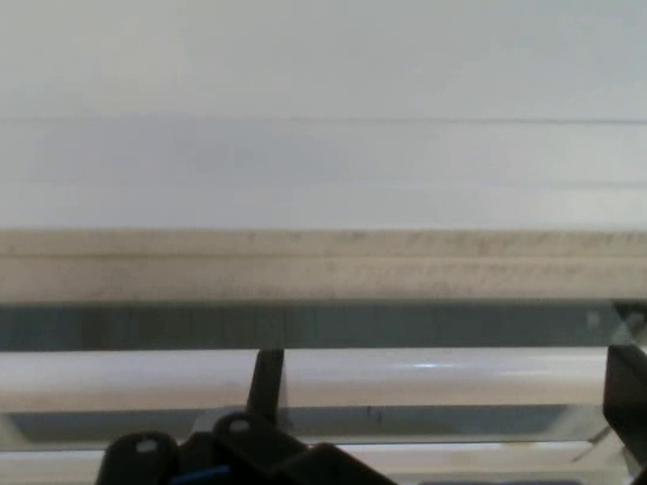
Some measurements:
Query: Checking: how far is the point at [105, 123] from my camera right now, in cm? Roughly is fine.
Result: about 29 cm
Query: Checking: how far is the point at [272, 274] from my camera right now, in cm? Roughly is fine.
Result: about 28 cm
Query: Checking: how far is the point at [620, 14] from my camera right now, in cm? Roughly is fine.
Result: about 35 cm
